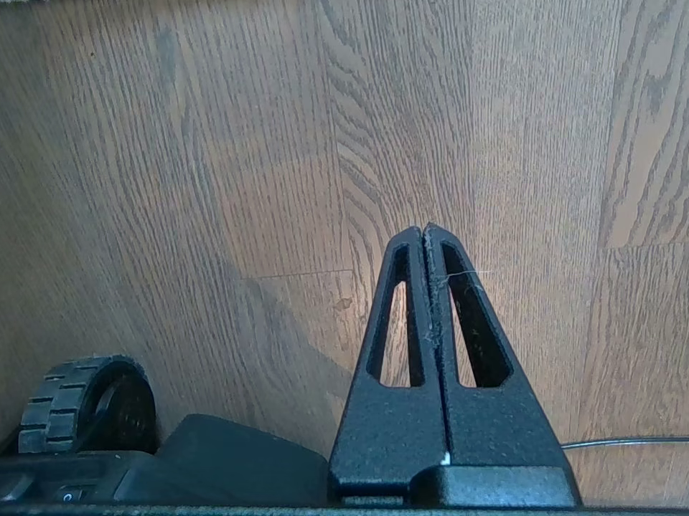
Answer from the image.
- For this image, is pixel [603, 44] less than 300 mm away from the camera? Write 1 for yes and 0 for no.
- 0
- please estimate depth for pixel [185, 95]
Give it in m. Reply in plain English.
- From the viewpoint of this photo, pixel [185, 95] is 0.424 m away.
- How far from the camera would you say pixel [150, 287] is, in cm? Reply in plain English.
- Seen from the camera, pixel [150, 287] lies at a depth of 50.7 cm.
